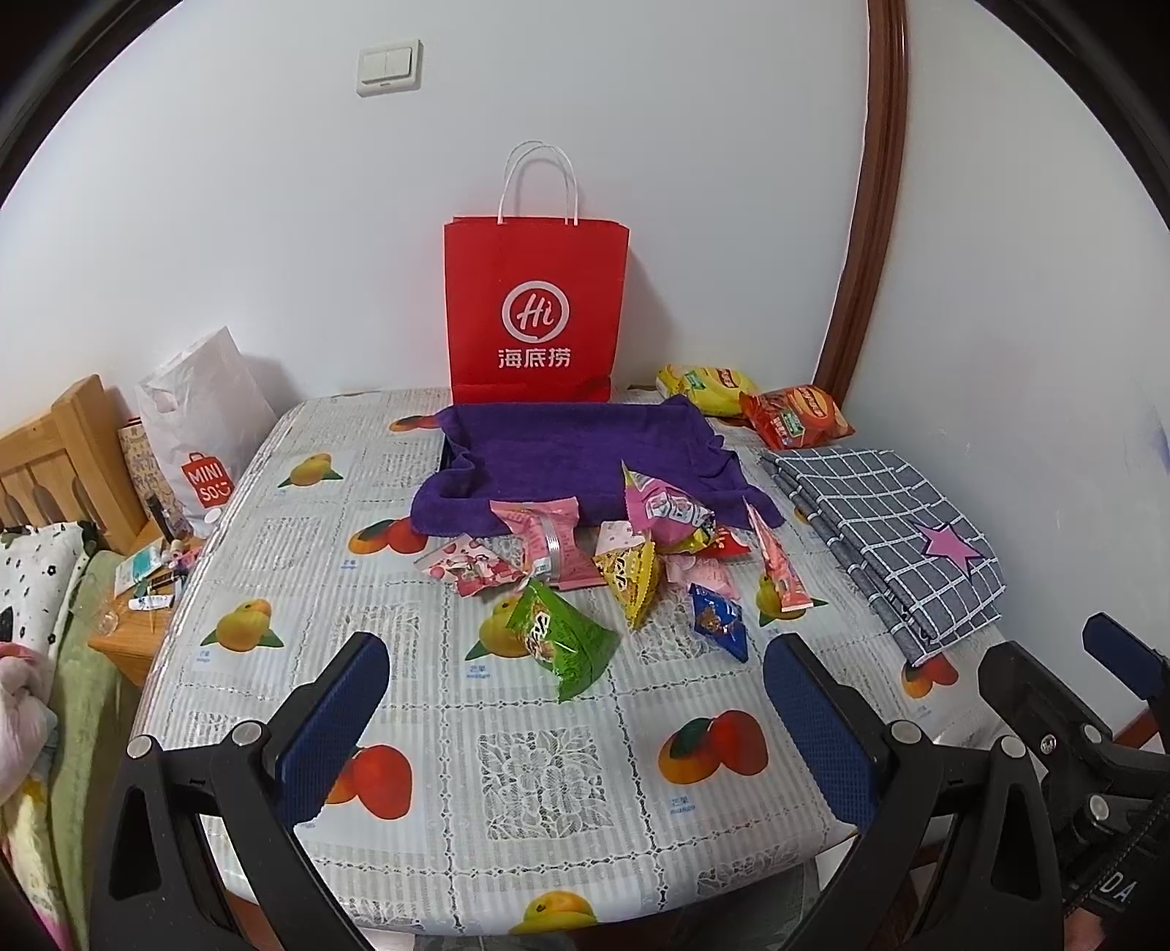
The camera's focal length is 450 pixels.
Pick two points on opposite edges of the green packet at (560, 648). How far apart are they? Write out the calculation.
True size: about 8.0 cm
Opposite edges: (511, 615), (600, 675)
Apparent size = sqrt((600 - 511)^2 + (675 - 615)^2) = 107 px
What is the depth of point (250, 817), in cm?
4.2
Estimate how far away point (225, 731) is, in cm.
22.7
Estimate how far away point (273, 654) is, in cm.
29.2
